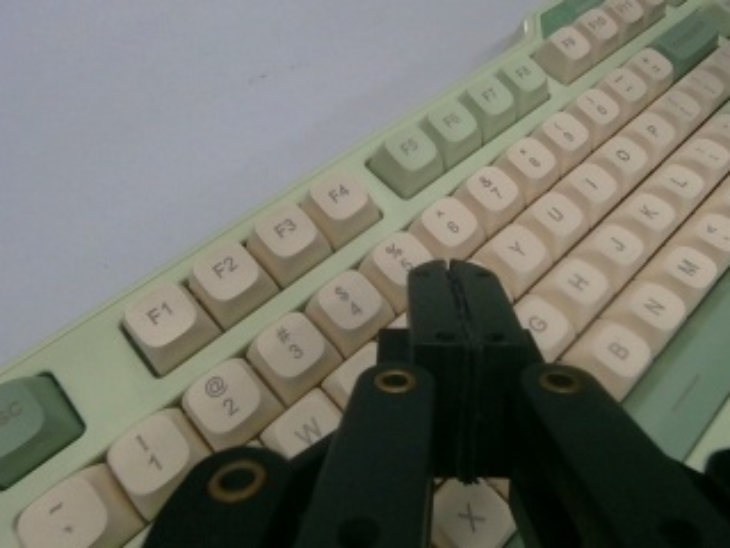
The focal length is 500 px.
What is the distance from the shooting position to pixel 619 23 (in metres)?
0.192

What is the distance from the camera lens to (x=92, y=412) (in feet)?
0.398

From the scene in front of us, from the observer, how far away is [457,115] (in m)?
0.161

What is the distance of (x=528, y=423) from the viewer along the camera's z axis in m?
0.064

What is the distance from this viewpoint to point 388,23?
257 millimetres

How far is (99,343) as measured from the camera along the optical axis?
130mm

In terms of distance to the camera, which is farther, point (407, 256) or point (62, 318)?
point (62, 318)

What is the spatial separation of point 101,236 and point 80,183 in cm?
3.0

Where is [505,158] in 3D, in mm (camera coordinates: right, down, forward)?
(45, -37, 155)

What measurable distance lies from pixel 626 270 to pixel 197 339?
4.68 inches

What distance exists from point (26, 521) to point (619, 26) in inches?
9.58

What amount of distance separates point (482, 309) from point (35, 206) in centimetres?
18.7

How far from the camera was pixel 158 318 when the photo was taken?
0.406ft

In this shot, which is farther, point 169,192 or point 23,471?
point 169,192

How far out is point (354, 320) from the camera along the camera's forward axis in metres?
0.127

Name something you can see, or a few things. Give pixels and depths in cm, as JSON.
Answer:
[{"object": "Esc key", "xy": [14, 418], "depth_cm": 11.1}]

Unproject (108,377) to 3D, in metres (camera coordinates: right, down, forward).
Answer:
(-0.063, 0.026, 0.126)

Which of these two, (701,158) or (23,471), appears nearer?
(23,471)
